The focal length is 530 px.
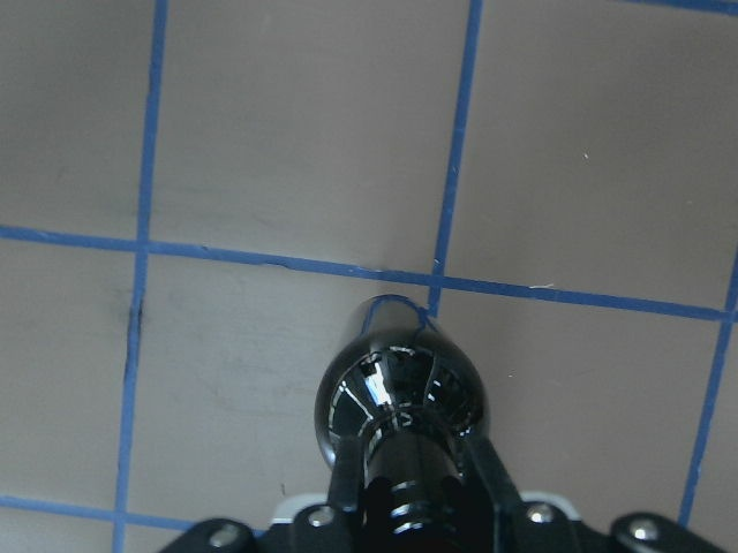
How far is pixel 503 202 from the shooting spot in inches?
16.79

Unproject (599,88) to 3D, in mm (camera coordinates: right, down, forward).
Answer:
(176, -146, 415)

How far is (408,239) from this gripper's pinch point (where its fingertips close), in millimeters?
284

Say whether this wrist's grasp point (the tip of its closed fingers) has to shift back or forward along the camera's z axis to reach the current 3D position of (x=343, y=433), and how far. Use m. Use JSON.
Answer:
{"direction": "forward", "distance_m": 0.054}

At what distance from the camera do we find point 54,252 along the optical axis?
0.434m

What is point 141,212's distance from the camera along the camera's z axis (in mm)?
430

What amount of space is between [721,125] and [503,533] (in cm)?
42.5

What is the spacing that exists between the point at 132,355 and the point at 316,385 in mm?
155

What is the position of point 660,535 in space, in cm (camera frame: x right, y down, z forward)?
(5.5, 5.0, 10.2)

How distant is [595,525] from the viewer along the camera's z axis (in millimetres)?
457

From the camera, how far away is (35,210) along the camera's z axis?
0.430 m

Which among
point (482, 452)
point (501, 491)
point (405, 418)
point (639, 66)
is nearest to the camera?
point (501, 491)

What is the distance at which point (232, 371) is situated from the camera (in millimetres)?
444

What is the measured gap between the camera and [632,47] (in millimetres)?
412

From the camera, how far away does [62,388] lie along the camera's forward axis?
0.447m

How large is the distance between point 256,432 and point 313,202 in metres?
0.199

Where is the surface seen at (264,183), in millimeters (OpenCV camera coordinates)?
(-87, -73, 426)

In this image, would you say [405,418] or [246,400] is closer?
[405,418]

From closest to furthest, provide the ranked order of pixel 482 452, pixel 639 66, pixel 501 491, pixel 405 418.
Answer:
1. pixel 501 491
2. pixel 482 452
3. pixel 405 418
4. pixel 639 66

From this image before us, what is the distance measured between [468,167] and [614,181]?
4.57 inches

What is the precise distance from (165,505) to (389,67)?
1.346 feet

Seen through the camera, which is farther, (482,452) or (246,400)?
(246,400)

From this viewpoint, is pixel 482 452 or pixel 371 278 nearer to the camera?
pixel 482 452

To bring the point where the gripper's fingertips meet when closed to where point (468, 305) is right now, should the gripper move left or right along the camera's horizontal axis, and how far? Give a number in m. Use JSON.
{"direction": "right", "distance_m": 0.066}

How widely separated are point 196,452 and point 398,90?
13.47 inches

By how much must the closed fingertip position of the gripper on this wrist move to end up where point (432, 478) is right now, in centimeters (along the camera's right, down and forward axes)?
(0.5, -0.1, -0.9)

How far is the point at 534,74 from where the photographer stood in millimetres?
415
